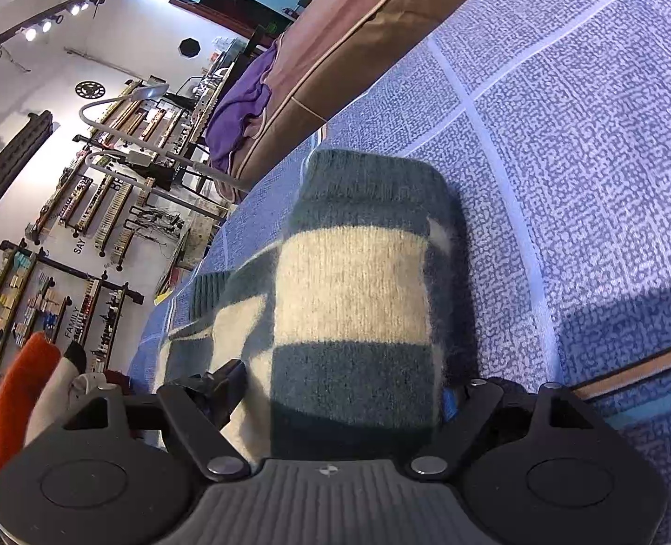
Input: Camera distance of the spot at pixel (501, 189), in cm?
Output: 14.3
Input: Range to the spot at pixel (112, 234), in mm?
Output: 2814
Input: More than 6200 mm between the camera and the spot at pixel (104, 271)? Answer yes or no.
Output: No.
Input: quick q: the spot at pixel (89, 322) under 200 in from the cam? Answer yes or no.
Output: Yes.
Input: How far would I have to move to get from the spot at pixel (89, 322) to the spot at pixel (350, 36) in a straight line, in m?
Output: 2.751
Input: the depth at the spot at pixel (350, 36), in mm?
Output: 537
